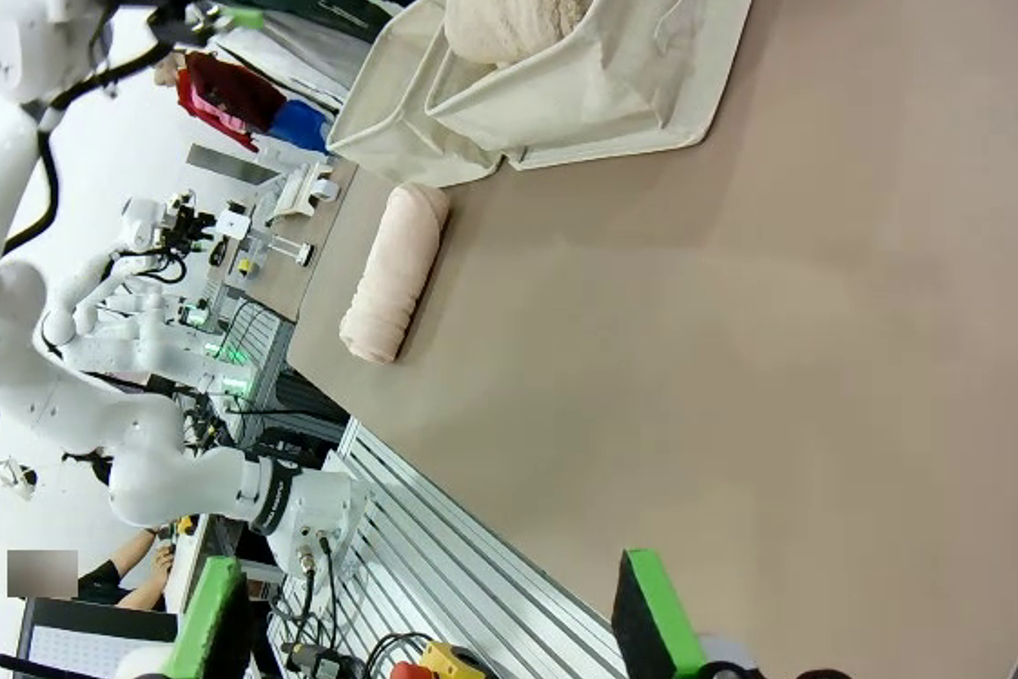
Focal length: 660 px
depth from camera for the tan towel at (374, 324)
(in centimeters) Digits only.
74.3
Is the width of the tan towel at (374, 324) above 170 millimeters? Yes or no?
No
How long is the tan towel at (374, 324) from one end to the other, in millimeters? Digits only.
215
